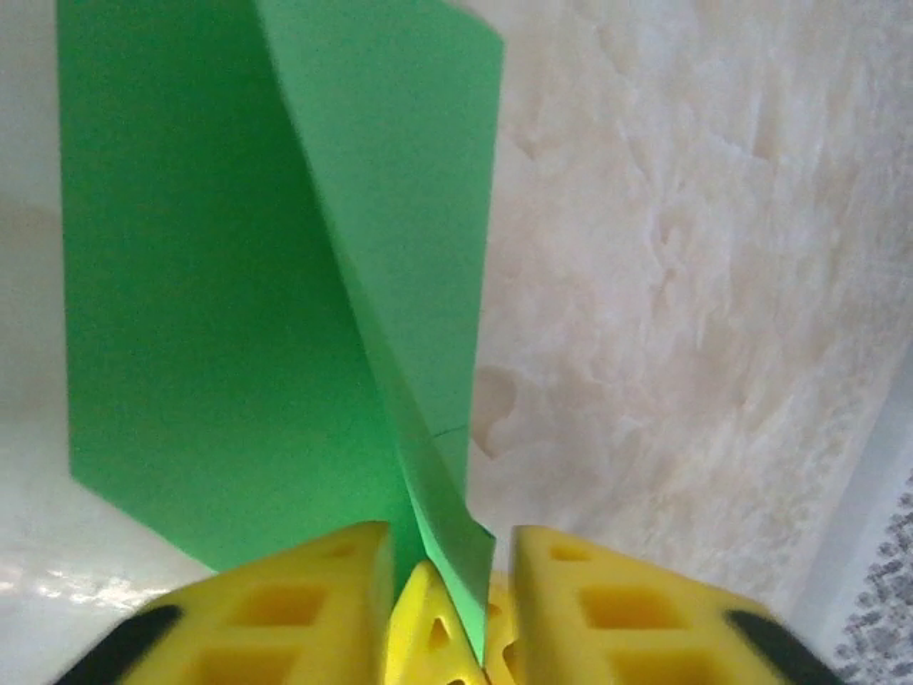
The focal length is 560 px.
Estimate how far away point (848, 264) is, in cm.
38.6
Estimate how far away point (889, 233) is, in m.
0.43
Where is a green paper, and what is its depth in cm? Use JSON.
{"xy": [271, 391], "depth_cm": 12.6}
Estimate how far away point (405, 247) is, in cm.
13.9
